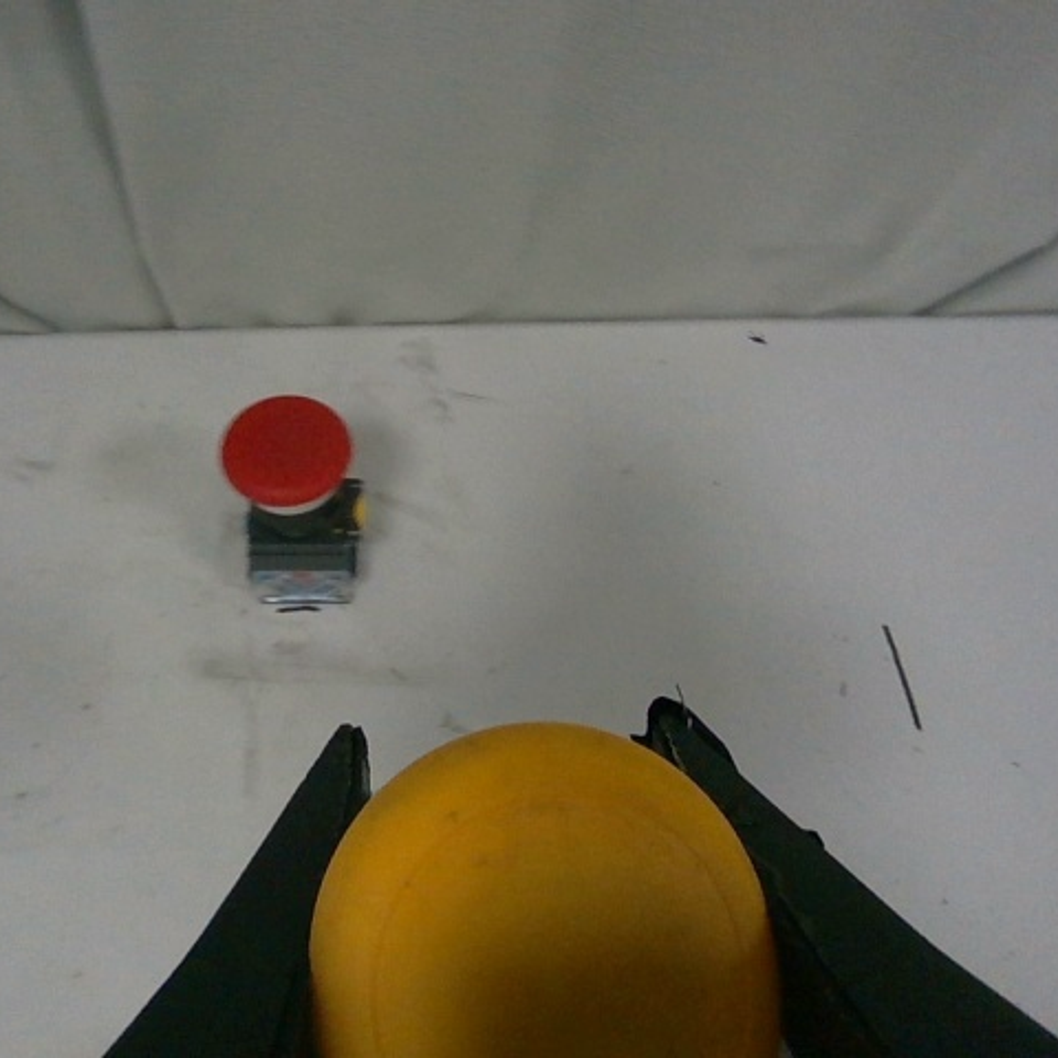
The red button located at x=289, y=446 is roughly 36 mm across.
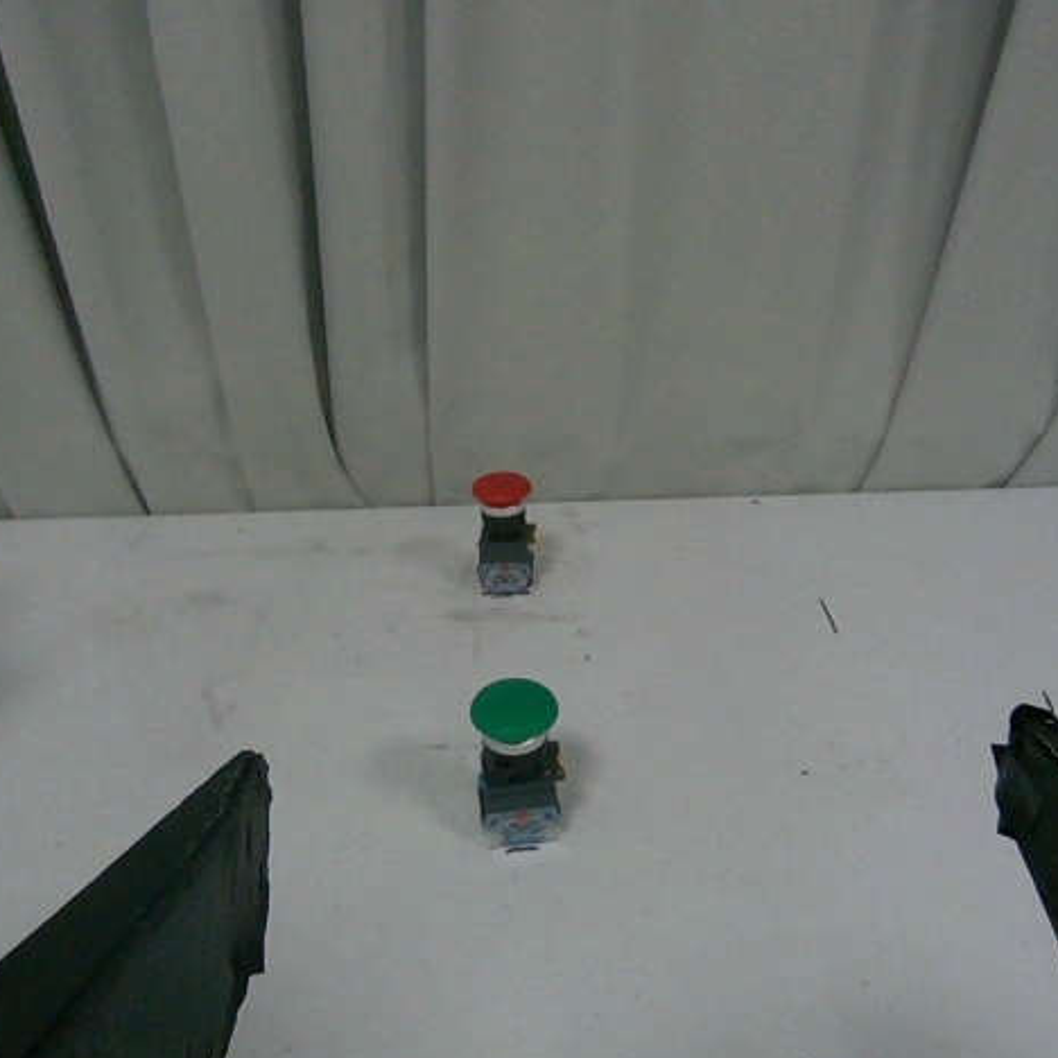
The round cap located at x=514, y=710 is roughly 37 mm across.
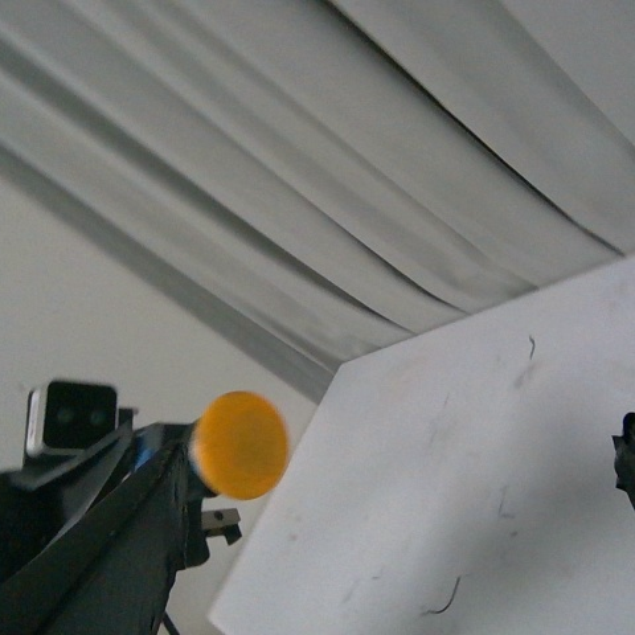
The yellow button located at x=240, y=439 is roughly 34 mm across.
